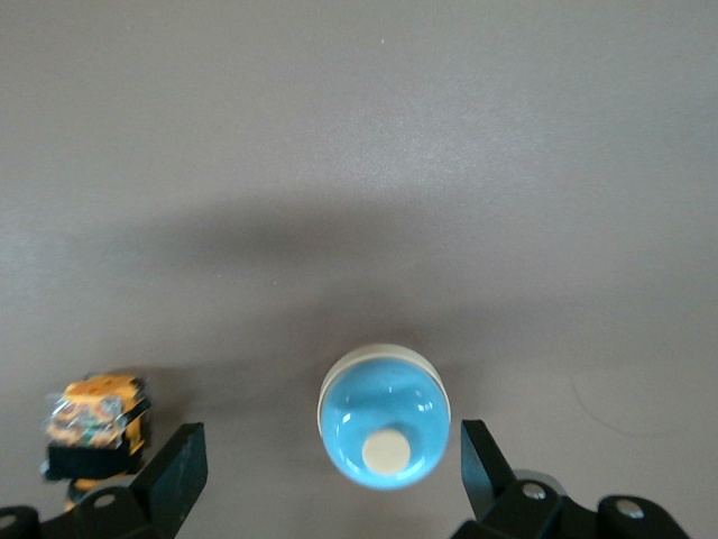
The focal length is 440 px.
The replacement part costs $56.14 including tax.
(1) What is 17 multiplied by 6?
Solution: 102
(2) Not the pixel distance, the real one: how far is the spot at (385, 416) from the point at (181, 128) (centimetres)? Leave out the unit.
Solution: 15.7
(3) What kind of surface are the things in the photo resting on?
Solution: They are resting on a plain, smooth grey surface.
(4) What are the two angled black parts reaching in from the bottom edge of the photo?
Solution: Gripper fingers
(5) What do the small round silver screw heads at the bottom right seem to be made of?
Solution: Metal
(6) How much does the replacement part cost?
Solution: The replacement part costs $56.14.
